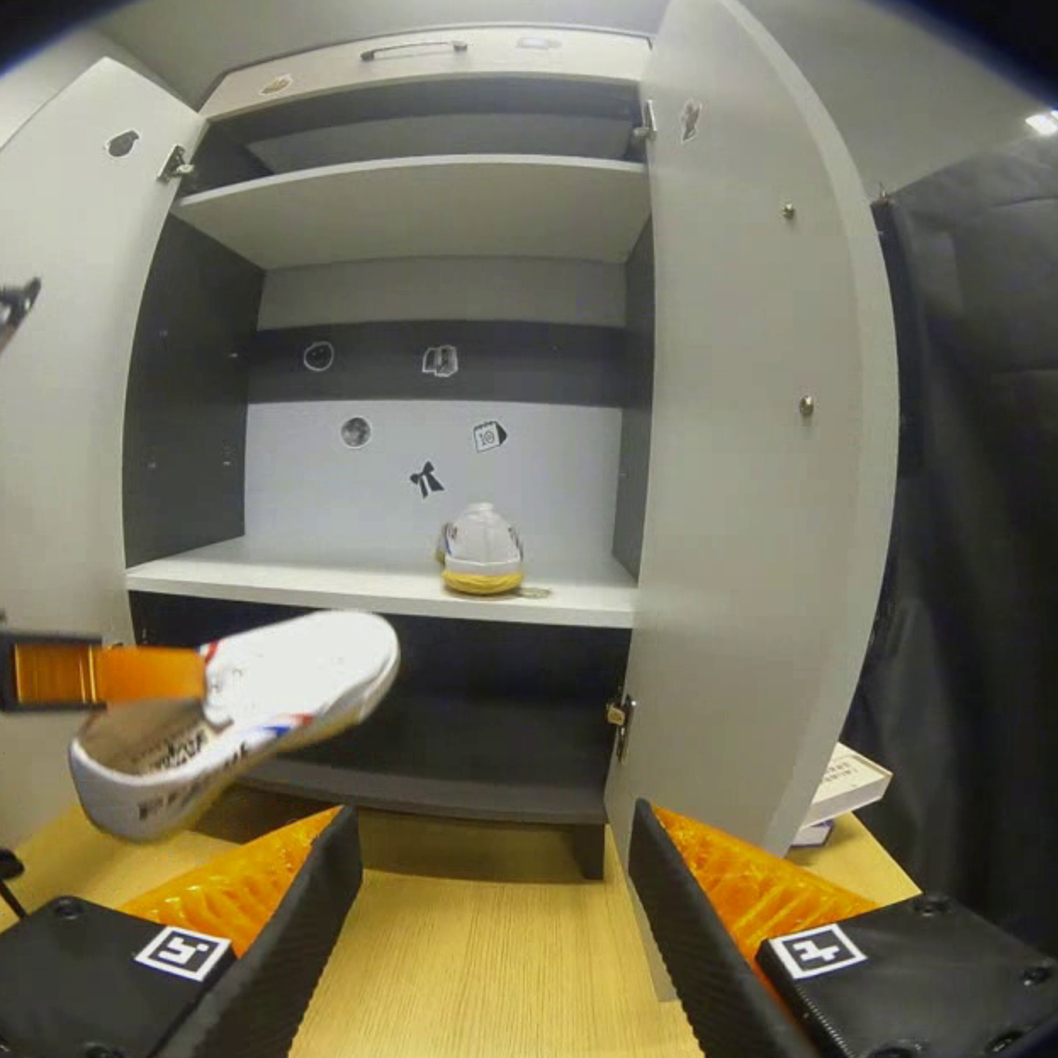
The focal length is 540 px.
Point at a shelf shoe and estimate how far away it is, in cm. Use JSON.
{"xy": [483, 551], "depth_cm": 41.3}
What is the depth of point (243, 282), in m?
0.54
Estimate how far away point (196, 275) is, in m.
0.44
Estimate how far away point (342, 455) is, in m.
0.65
